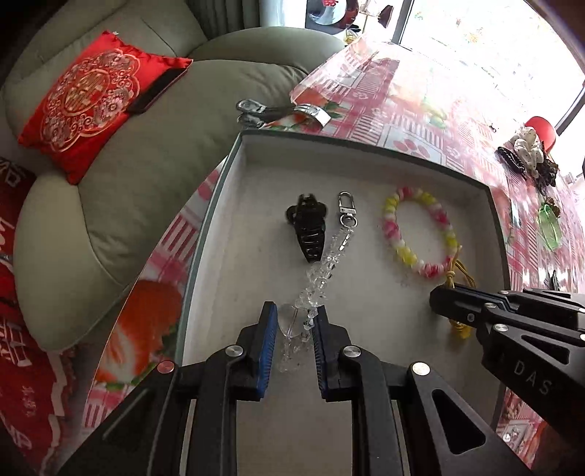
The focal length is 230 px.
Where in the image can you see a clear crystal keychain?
[322,270]

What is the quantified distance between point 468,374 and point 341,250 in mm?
145

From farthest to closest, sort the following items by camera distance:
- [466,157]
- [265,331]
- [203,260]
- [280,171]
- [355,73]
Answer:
[355,73]
[466,157]
[280,171]
[203,260]
[265,331]

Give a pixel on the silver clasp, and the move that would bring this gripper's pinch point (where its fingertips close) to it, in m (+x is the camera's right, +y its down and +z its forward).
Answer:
(346, 208), offset (0.037, -0.063, 0.023)

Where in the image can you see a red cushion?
(95,98)

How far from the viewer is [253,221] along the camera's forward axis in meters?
0.147

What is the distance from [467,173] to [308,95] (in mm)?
198

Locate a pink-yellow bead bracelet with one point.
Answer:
(418,230)

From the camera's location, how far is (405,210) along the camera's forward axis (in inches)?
6.14

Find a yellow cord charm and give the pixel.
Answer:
[450, 277]

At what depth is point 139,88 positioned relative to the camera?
0.334m

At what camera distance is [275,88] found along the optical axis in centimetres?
34.1

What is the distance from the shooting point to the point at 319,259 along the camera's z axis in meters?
0.139

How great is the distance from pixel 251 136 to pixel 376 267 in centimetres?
12.3

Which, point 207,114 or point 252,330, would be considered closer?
point 252,330

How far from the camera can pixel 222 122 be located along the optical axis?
31.3 centimetres

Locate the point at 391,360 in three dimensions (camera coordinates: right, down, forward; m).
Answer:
(0.061, 0.069, 0.121)

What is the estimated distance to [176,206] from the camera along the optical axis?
296mm

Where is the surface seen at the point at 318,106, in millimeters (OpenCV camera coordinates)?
(25, -155, 208)

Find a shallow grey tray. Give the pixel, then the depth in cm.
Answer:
(365, 149), 14.2 cm

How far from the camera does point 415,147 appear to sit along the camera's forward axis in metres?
0.190

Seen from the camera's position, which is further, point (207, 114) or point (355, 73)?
point (207, 114)

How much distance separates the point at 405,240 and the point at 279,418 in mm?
144
